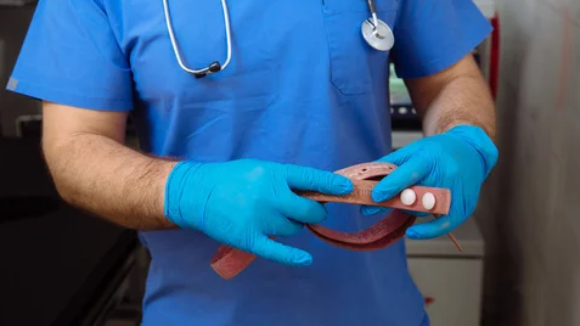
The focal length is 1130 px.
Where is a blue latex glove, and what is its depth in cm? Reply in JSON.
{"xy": [251, 203], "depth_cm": 121.0}
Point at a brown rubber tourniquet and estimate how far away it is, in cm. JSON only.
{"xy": [360, 239], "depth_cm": 128.8}
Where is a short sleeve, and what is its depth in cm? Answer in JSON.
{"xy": [431, 7], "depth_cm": 144.8}
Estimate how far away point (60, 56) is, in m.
1.335
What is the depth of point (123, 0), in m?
1.336
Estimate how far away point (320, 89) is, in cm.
134.9
